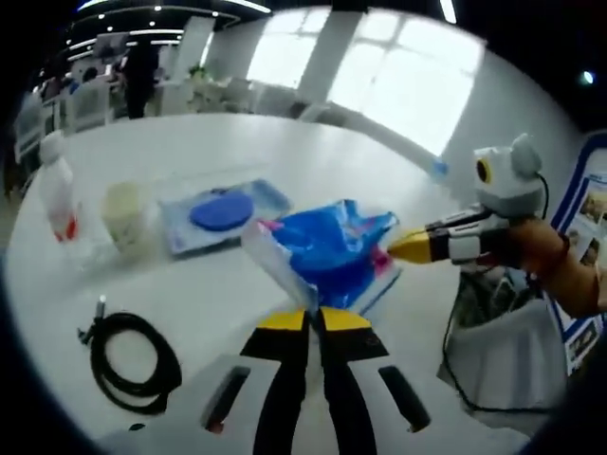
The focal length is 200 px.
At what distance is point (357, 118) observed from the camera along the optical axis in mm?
2334

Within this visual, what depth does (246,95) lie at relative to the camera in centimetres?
221.5

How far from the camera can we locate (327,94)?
2.47m

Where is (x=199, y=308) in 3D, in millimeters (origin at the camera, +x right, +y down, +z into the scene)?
(-123, 95, 182)

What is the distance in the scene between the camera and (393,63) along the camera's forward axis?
175.2 centimetres

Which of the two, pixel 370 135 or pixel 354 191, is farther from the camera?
pixel 370 135

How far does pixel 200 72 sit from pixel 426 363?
3.60 metres

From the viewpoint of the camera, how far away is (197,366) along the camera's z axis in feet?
0.44

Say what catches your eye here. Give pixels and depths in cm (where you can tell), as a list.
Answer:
- poster [590, 212]
- tray [180, 235]: 23.3 cm
- blue packet [332, 247]: 14.1 cm

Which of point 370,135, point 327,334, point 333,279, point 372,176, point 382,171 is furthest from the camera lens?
point 370,135

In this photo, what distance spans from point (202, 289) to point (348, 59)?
307.9 centimetres

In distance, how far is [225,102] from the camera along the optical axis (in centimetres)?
209.8

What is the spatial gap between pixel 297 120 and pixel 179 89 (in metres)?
2.12

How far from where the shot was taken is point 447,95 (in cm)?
149.3

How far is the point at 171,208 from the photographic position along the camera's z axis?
0.26 m

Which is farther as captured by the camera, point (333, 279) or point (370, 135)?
point (370, 135)

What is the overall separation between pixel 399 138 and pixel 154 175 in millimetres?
2383

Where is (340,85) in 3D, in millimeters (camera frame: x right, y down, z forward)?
(400, -1907, 2324)
